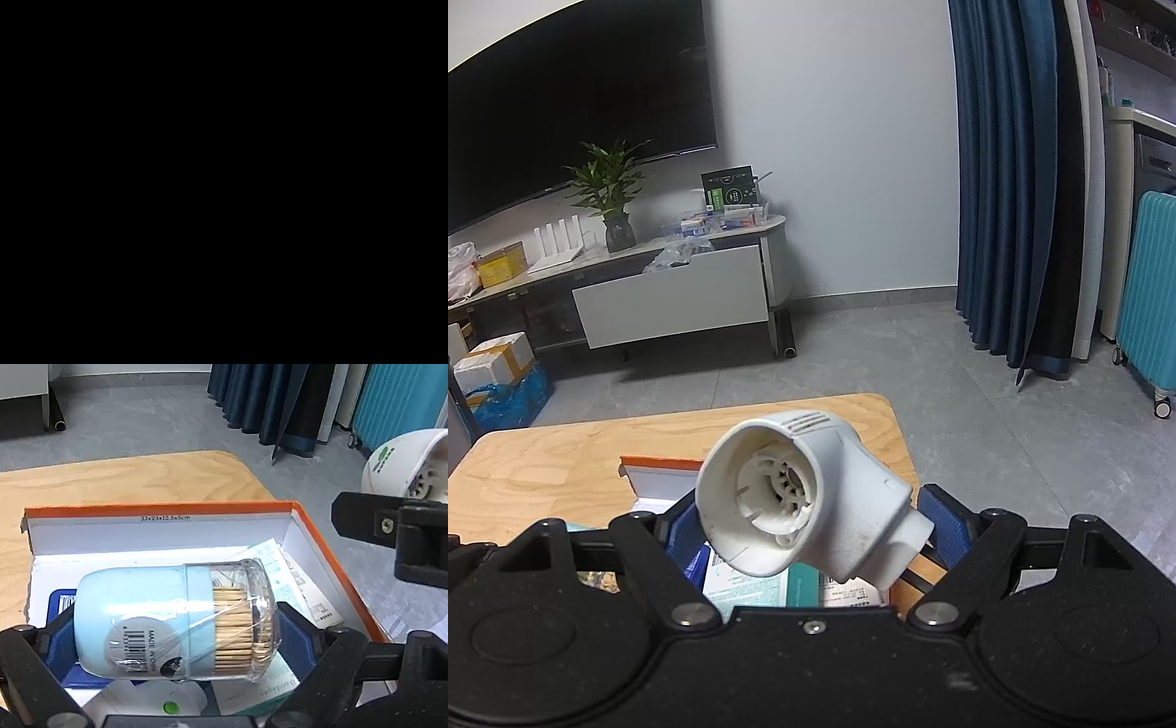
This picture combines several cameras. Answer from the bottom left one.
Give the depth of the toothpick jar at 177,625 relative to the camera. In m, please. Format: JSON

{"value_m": 0.125}

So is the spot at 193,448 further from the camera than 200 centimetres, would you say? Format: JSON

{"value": false}

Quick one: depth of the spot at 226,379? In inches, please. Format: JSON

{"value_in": 57.2}

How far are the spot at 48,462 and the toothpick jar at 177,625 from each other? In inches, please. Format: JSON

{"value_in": 42.1}

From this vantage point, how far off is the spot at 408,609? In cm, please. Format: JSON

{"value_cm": 86.8}

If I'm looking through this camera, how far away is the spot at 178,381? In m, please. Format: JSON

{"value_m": 1.605}

